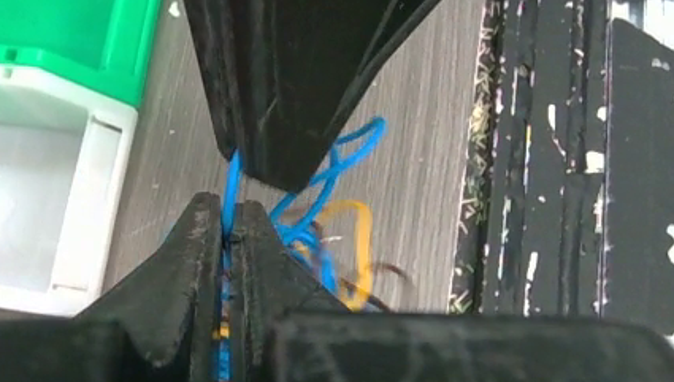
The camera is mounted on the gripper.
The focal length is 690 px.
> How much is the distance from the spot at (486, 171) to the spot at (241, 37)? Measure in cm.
about 31.6 centimeters
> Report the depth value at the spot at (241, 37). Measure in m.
about 0.102 meters
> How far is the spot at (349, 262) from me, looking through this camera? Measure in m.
about 0.390 meters
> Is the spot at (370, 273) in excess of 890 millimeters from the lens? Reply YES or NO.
NO
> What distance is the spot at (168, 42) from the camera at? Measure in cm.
about 42.0 centimeters
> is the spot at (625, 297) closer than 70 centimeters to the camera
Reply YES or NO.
YES
